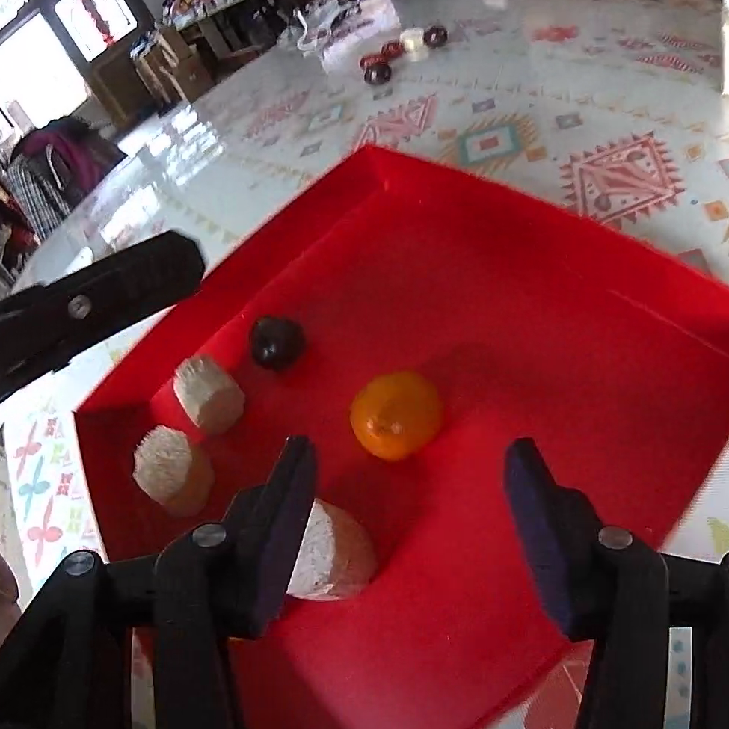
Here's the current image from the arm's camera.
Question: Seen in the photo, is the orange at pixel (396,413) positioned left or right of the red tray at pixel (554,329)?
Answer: left

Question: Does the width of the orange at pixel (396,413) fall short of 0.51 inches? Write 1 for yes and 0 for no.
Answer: 0

